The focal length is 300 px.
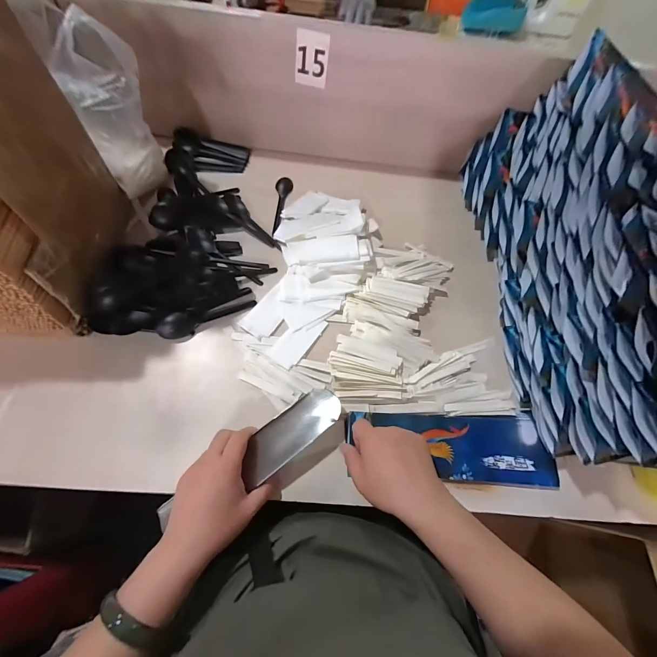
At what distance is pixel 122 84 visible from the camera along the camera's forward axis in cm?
40.7

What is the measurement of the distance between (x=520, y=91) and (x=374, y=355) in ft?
1.566

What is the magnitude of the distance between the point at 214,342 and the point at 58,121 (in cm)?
32.9

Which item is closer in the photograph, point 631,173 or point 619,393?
point 619,393

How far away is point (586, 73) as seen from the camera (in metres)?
0.400

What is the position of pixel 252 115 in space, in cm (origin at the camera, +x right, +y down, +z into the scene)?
(-14.3, -39.8, 57.1)

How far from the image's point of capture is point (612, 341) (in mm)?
331

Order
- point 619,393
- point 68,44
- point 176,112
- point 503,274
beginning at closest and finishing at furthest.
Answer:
point 619,393
point 68,44
point 503,274
point 176,112

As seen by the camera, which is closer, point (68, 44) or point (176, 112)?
point (68, 44)

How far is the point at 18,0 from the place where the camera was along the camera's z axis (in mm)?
417

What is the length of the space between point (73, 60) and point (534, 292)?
2.130ft

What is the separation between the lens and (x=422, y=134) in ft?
1.898

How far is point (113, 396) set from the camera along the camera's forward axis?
0.414 metres

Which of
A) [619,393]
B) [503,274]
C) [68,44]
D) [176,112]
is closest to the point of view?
[619,393]

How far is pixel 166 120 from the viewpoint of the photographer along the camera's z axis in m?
0.561

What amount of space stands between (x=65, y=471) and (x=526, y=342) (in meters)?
0.638

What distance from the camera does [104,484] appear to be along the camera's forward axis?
1.279 ft

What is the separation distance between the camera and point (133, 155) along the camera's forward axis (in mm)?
481

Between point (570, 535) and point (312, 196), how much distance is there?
106.3cm

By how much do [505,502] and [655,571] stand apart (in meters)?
0.355

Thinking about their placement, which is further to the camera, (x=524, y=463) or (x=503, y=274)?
(x=503, y=274)

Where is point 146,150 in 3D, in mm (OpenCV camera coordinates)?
(-299, -293, 501)

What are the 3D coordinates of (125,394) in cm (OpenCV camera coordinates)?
(-27.7, 8.9, 41.5)
